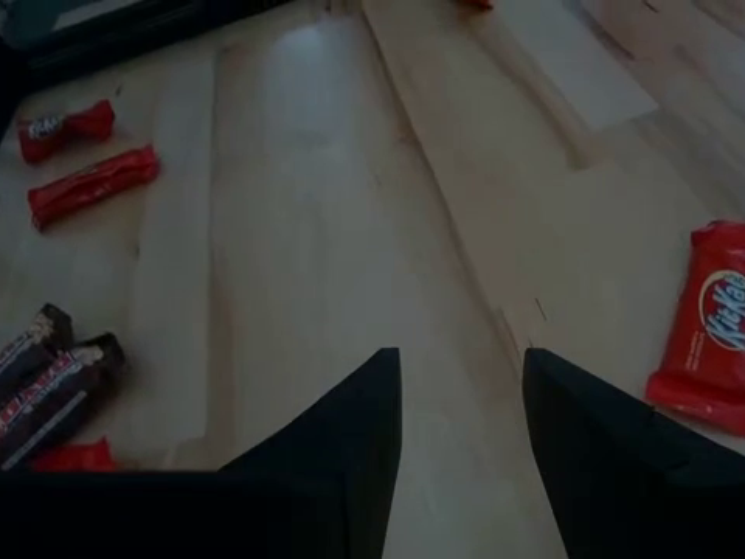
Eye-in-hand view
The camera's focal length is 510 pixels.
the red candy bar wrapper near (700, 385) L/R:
Right.
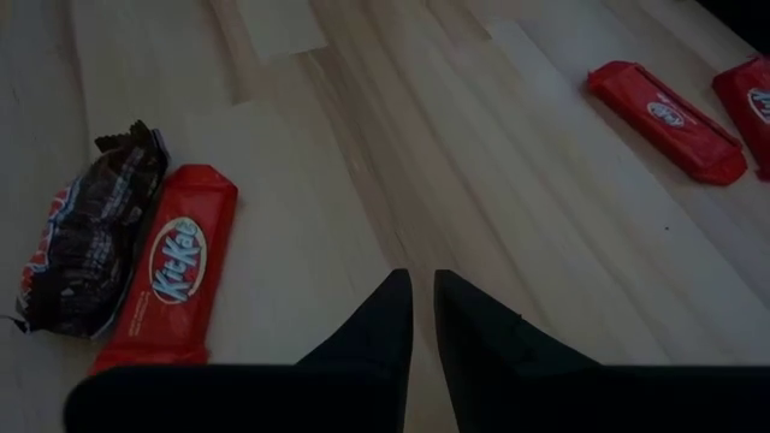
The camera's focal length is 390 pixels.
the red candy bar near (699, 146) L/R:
Right.
